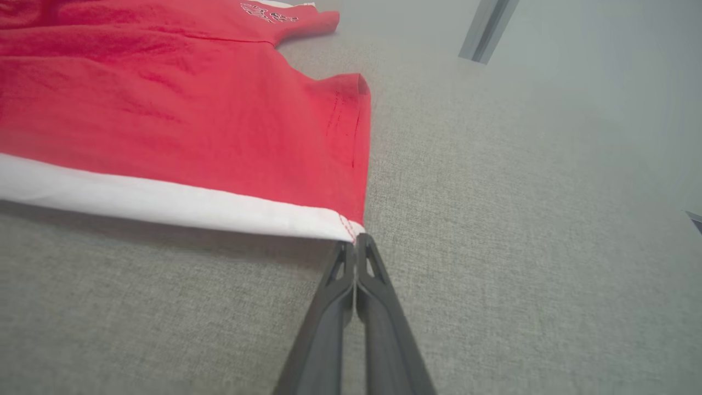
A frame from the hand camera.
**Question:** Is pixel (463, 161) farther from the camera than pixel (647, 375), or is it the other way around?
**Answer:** pixel (463, 161)

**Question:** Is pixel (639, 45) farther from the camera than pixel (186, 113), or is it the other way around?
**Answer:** pixel (639, 45)

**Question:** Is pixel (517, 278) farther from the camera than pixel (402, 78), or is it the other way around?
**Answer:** pixel (402, 78)

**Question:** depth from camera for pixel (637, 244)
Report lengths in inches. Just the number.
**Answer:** 7

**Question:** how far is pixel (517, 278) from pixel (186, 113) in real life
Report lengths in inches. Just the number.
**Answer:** 8

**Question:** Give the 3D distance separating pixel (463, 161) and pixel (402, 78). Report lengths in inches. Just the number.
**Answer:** 4

